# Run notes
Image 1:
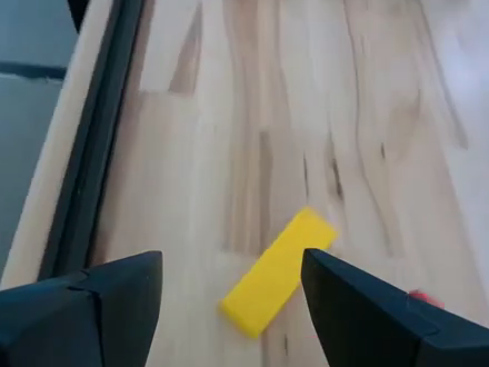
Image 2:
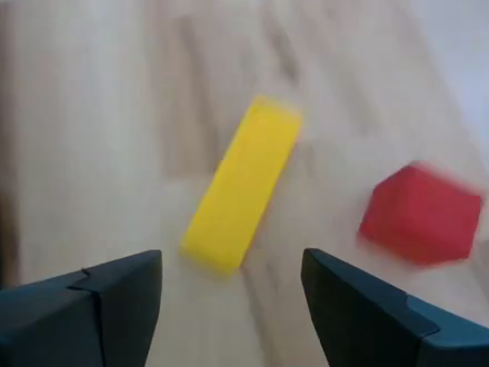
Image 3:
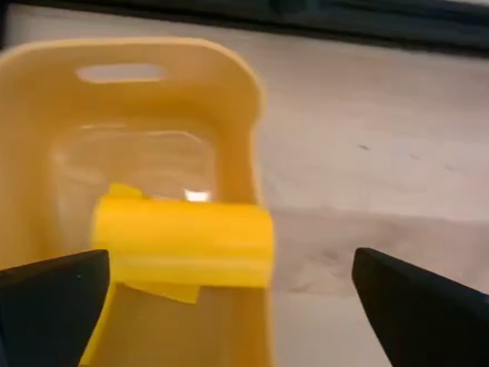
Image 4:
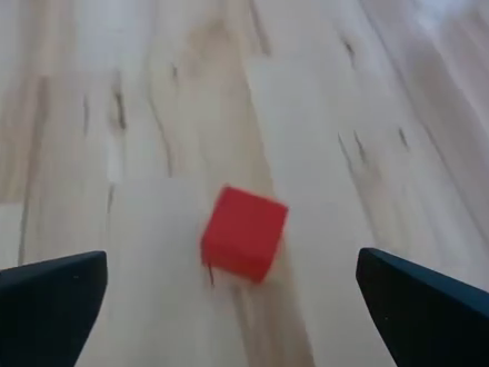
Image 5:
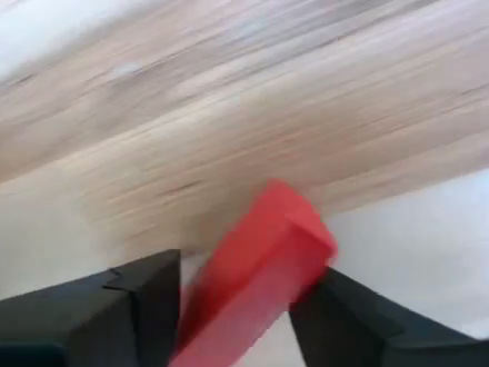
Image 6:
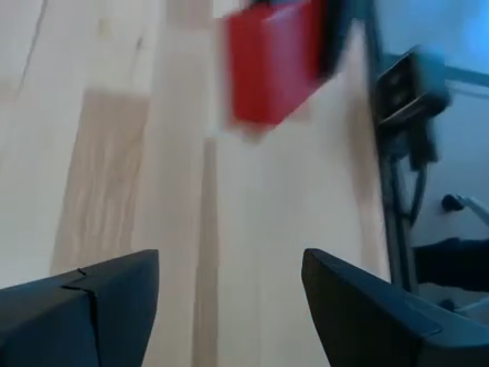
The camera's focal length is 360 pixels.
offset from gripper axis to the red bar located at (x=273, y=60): right by 0.01m / up by 0.06m
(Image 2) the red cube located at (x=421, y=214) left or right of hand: right
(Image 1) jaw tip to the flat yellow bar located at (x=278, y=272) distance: 0.08m
